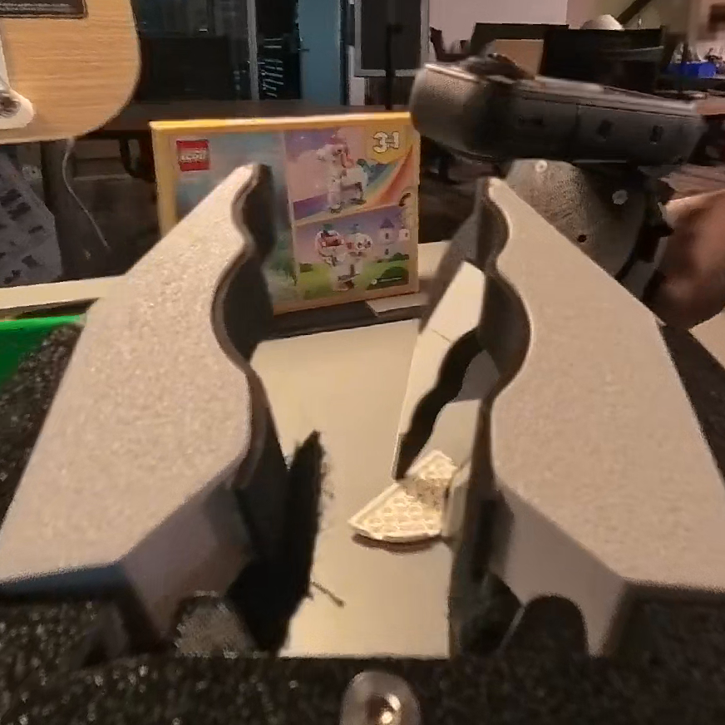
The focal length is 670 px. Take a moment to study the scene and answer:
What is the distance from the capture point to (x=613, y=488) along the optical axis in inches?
2.91

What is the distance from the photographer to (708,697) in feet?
0.19

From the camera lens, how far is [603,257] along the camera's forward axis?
0.796ft

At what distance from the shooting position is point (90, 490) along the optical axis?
7.4 cm

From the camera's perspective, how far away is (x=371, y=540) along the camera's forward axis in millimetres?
291

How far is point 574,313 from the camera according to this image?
94 millimetres

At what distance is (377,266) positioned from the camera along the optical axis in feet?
1.70
